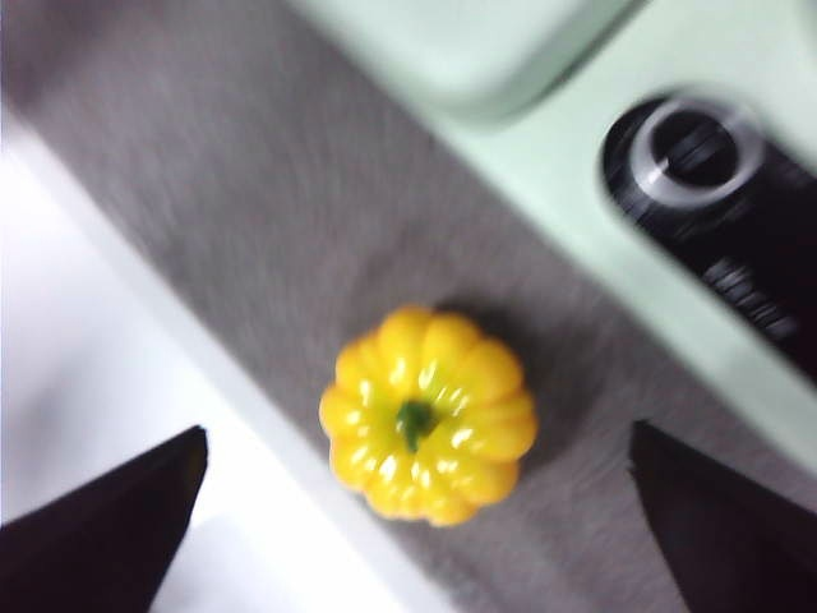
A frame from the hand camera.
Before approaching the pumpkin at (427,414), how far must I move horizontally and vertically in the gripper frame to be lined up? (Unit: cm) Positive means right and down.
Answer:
0.2, 4.1
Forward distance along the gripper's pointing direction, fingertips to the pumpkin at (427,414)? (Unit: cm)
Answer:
7.6
